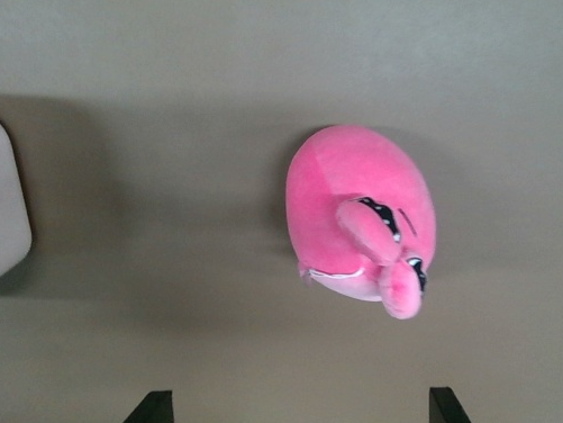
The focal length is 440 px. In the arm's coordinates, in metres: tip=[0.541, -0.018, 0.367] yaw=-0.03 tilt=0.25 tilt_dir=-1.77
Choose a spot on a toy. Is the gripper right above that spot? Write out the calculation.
Toy: pixel (355, 222)
Spot straight below the gripper: (327, 210)
Error right in the image ≈ 0.024 m
Error up in the image ≈ 0.007 m (as if seen from straight overhead; perspective puts the point's pixel below the landing spot)
Image right, in the arm's axes = (cos(yaw), sin(yaw)) = (cos(-0.03), sin(-0.03)) = (1.000, -0.030)
Image up, in the arm's axes = (-sin(yaw), cos(yaw)) = (0.030, 1.000)
Move = error right * image right + error up * image up = 0.024 * (1.000, -0.030) + 0.007 * (0.030, 1.000) = (0.024, 0.006) m
Goal = tip + move = (0.541, -0.018) + (0.024, 0.006) = (0.565, -0.012) m
Length of the move = sqrt(0.024^2 + 0.006^2) = 0.025 m
Lined up (within 0.02 m)? 0.025 >= 0.02, so no
